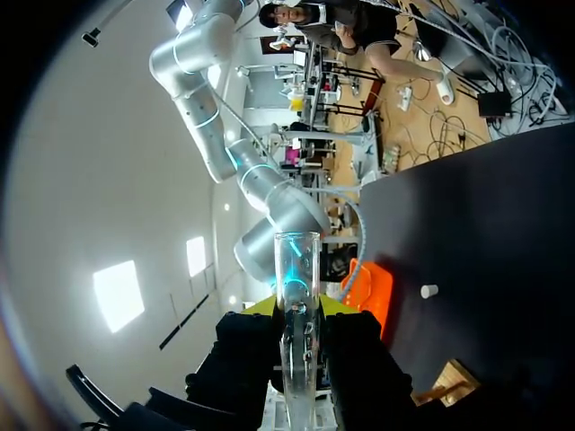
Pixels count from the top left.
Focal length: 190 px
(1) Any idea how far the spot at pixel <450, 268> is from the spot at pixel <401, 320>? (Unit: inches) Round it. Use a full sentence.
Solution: Taking depth into account, the spot at pixel <450, 268> and the spot at pixel <401, 320> are 7 inches apart.
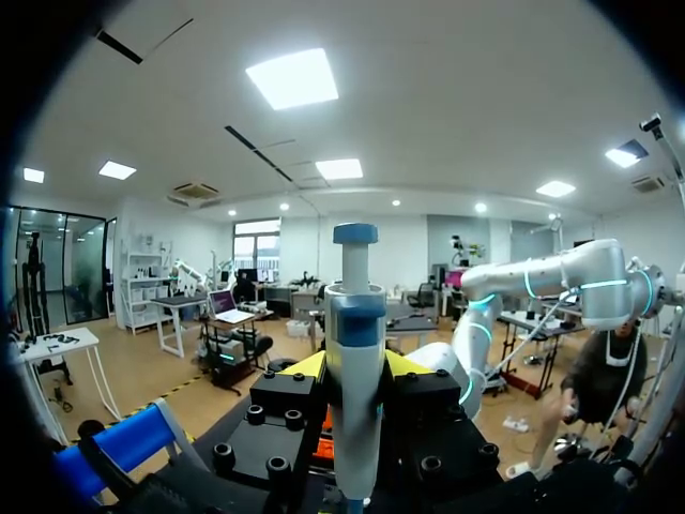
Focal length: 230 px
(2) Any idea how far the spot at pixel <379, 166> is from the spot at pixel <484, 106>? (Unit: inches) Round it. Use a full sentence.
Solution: Taking depth into account, the spot at pixel <379, 166> and the spot at pixel <484, 106> are 70 inches apart.
